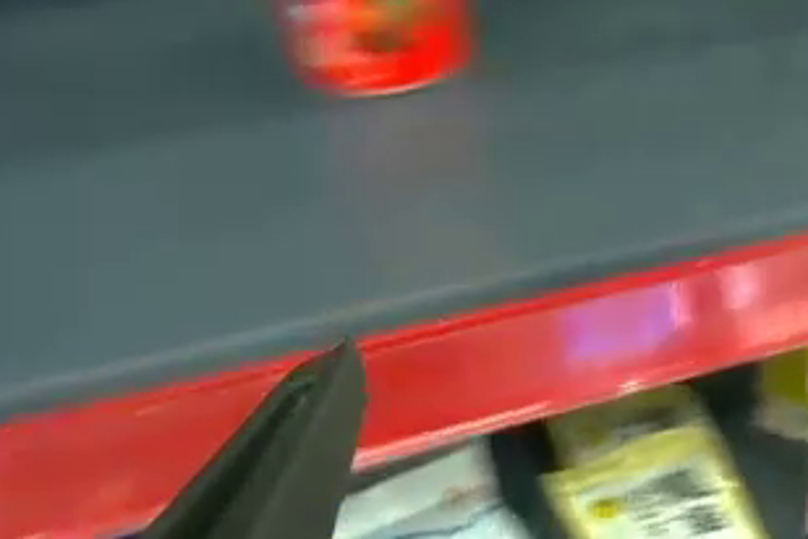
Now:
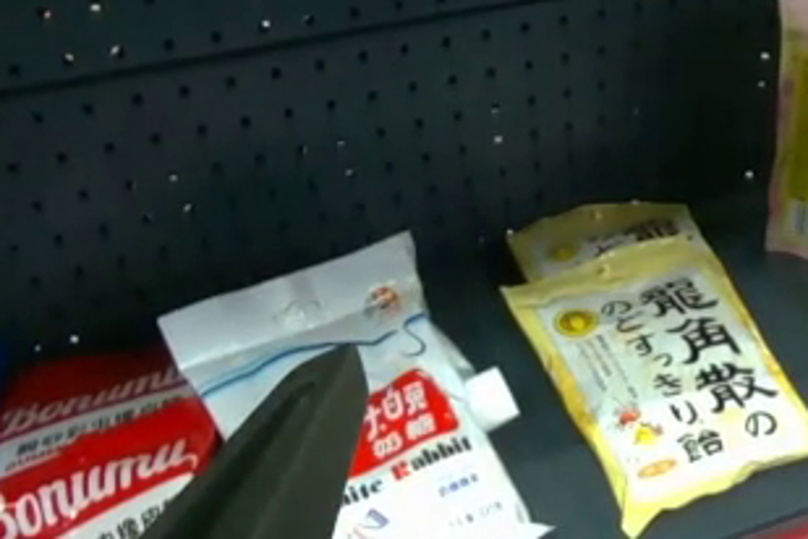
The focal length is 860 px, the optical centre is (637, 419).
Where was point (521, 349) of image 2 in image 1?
[560, 531]
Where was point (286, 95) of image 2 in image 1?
hidden
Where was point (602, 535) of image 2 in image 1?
out of view
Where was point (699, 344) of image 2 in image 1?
[698, 529]
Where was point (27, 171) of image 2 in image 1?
hidden
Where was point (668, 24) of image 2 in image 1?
hidden
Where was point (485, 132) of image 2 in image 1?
hidden
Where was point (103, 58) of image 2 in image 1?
hidden
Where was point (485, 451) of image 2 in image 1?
out of view
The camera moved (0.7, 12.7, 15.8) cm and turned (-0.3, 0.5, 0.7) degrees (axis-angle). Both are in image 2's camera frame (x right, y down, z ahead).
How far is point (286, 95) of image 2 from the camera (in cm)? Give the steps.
In image 1: hidden, so can't triangulate
Depth ≈ 48.7 cm
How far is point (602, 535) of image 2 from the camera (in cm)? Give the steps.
In image 1: out of view, so can't triangulate
Depth ≈ 45.4 cm
